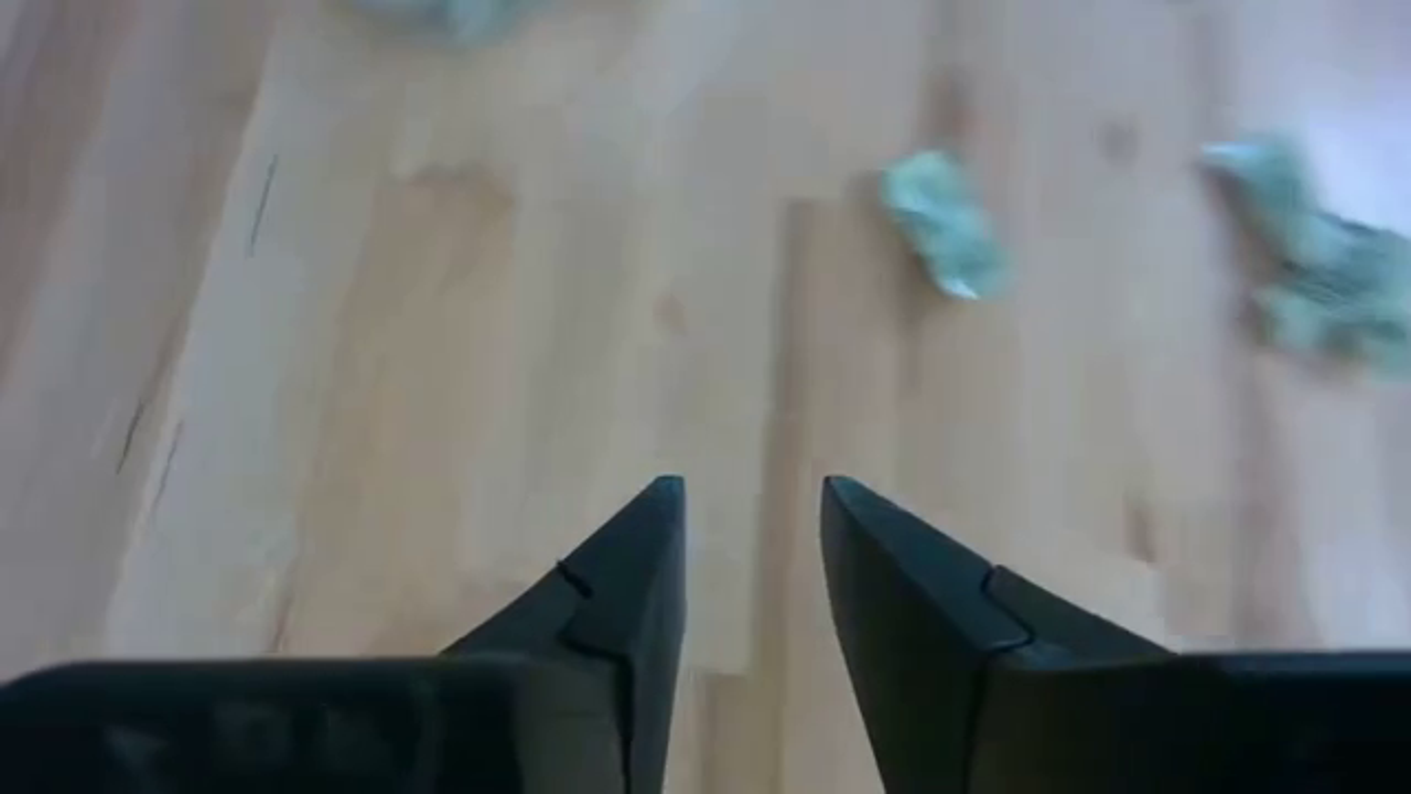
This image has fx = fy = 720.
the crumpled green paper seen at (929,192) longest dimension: 2.2 inches
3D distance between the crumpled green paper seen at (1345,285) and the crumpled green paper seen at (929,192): 5.9 inches
